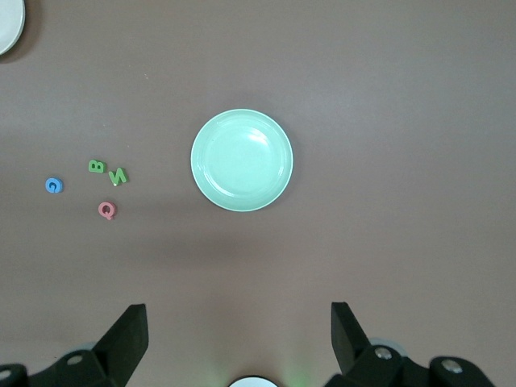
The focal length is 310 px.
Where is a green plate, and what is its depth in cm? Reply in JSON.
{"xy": [243, 159], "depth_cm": 62.7}
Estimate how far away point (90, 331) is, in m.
0.697
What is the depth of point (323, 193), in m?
0.633
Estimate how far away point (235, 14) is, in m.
0.589
